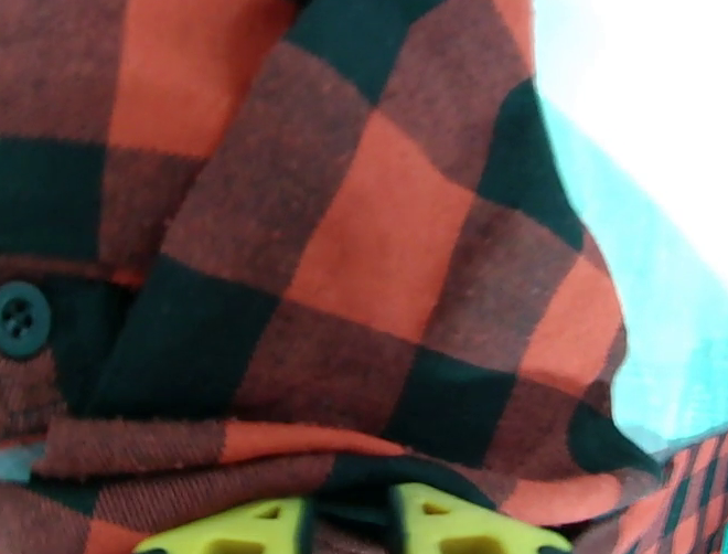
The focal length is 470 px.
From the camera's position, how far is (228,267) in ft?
0.254

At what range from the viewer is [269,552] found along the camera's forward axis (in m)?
0.063

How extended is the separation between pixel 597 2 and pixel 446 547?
207 millimetres

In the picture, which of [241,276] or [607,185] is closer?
[241,276]

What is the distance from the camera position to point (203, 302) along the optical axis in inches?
2.99

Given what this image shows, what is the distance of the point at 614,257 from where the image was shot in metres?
0.163

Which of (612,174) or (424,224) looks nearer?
(424,224)

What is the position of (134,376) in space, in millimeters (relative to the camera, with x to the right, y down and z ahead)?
(-39, 17, 71)

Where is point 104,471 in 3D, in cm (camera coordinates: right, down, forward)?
(-4.4, 3.3, 6.4)

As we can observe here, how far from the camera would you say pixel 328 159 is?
0.275 feet

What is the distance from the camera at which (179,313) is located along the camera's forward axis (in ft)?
0.241

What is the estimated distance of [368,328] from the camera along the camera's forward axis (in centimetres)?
9.8

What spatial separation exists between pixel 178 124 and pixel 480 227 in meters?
0.072

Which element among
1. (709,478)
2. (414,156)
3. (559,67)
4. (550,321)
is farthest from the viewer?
(709,478)

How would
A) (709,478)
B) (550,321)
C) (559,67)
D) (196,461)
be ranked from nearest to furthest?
1. (196,461)
2. (550,321)
3. (559,67)
4. (709,478)

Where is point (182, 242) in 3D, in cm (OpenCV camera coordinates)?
(-2.9, -0.6, 7.1)

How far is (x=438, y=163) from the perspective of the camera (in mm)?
100

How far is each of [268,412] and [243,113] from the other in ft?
0.189

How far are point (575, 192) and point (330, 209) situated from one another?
10.4cm

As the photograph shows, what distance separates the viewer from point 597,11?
0.513 ft

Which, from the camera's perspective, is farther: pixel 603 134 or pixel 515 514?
pixel 603 134

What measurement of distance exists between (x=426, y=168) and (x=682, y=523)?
32.4cm

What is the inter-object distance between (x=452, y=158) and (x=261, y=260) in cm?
5.0
